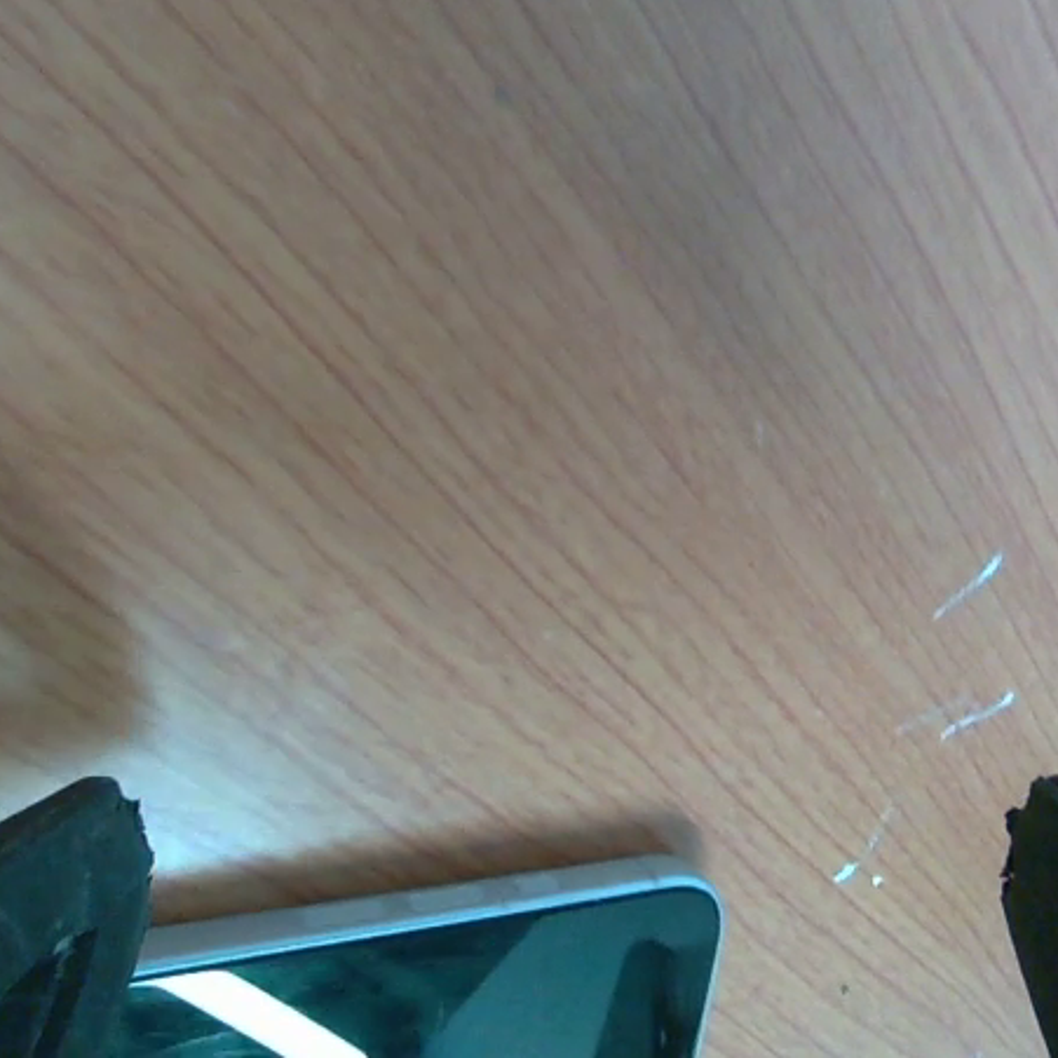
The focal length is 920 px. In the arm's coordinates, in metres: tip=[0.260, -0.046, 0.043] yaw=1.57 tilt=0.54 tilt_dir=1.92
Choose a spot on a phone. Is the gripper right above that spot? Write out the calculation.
Phone: pixel (582, 962)
Where the gripper would land: (448, 696)
Offset right in the picture ≈ 0.018 m
Offset up in the picture ≈ -0.048 m
Picture right, in the arm's axes = (cos(yaw), sin(yaw)) = (cos(1.57), sin(1.57)) = (0.001, 1.000)
Picture up, in the arm's axes = (-sin(yaw), cos(yaw)) = (-1.000, 0.001)
Move = offset right × picture right + offset up × picture up = 0.018 × (0.001, 1.000) + (-0.048) × (-1.000, 0.001) = (0.048, 0.018) m
Goal = tip + move = (0.260, -0.046) + (0.048, 0.018) = (0.308, -0.028) m
Distance to move = √(0.048² + 0.018²) = 0.051 m
Lined up (within 0.02 m)? 0.051 ≥ 0.02, so no
